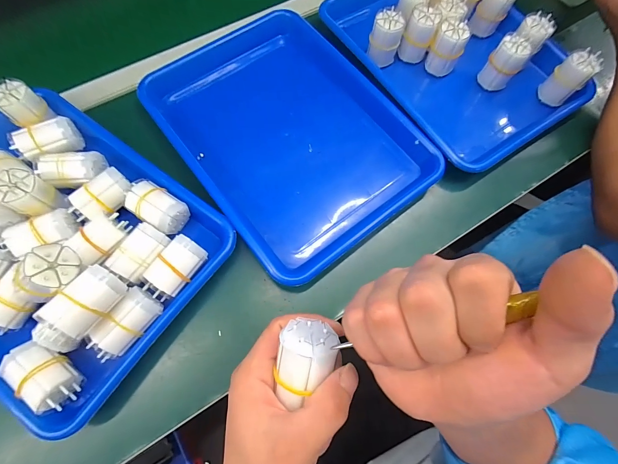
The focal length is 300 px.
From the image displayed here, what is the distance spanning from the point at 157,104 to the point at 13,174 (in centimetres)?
16.5

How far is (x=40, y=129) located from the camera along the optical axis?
13.04 inches

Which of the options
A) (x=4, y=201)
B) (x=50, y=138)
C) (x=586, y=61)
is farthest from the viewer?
(x=586, y=61)

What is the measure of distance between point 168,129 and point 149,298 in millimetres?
198

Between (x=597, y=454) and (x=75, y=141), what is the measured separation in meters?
0.595

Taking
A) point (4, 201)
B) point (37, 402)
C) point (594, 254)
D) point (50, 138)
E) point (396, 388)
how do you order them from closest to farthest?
1. point (594, 254)
2. point (396, 388)
3. point (37, 402)
4. point (4, 201)
5. point (50, 138)

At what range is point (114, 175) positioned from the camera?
0.323m

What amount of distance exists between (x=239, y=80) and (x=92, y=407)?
1.336ft

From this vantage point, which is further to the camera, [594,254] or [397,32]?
[397,32]

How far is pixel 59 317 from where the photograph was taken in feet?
0.768

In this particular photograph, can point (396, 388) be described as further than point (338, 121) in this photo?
No

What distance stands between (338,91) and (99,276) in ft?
1.149

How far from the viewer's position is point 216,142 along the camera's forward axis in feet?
1.274

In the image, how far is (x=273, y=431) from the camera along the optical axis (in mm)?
172

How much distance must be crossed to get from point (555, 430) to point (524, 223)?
1.218ft

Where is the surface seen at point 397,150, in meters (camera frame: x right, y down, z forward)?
(0.112, -0.103, 0.382)

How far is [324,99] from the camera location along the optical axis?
41.0 centimetres

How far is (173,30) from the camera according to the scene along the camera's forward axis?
0.785m

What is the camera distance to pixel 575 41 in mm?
493

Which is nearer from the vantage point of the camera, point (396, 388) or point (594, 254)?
point (594, 254)

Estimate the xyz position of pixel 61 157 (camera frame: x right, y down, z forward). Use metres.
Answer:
(-0.263, -0.079, 0.320)

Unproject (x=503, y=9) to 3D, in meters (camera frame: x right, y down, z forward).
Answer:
(0.270, -0.308, 0.423)

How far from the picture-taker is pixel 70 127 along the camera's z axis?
1.144 feet
